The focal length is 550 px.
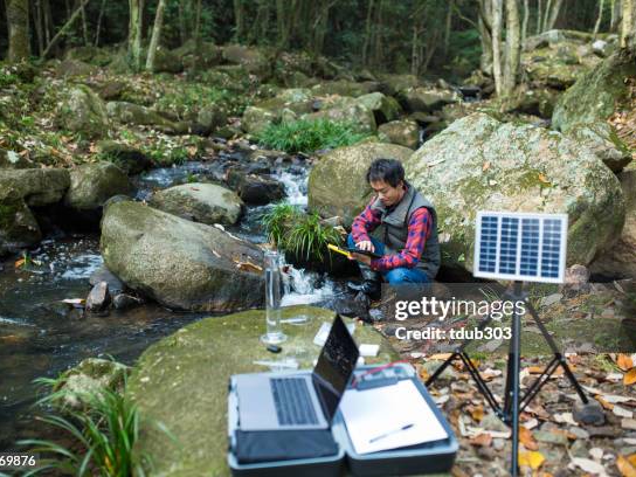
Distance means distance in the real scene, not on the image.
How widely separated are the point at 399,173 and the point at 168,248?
2498 mm

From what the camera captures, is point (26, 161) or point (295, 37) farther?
point (295, 37)

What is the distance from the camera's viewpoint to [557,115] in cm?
1102

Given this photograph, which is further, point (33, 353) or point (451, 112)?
point (451, 112)

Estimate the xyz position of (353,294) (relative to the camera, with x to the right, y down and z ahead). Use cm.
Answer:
(40, 62, 621)

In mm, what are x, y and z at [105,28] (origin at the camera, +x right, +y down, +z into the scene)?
(-9426, -9322, 24590)

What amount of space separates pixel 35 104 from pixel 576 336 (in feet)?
38.7

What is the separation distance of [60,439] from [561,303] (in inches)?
163

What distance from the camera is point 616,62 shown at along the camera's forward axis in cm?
958

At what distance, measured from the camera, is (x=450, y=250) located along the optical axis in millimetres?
5937

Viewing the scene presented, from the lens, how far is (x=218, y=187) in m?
8.80

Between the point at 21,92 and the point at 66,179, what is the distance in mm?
5378

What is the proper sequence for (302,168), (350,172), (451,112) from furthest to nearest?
(451,112) → (302,168) → (350,172)

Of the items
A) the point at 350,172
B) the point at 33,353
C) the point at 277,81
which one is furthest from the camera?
the point at 277,81

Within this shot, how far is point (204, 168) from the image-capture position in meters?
11.1

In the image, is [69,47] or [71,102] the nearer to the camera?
[71,102]

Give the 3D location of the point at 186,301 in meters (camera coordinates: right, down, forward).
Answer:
(-1.36, 0.65, 5.73)

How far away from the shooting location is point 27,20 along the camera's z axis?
14.8 meters

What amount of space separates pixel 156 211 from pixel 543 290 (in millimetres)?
4179

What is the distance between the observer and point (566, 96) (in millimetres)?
10862

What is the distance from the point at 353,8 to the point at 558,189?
27.7 meters

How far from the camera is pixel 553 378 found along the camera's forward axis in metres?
3.62

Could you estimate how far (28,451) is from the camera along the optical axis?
11.4 feet
